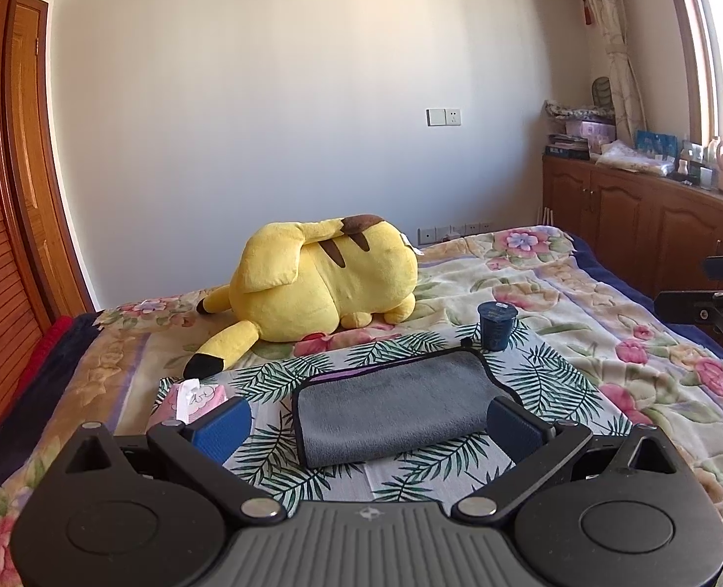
1. Which has more distance from the camera: the spot at pixel x=250, y=378 or the spot at pixel x=202, y=233?
The spot at pixel x=202, y=233 is deeper.
2. Where in the image can you see the palm-leaf cloth?
x=540, y=382
3. At which pixel can you see a grey towel, and how far away, in millimeters?
x=393, y=411, 468mm
4. Point to a yellow plush toy, then give the depth in millimeters.
x=318, y=279, 700mm
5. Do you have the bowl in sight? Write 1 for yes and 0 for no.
0
6. Camera-to-bed located at x=556, y=289 range? No need to be exact.
Somewhere near 796mm.
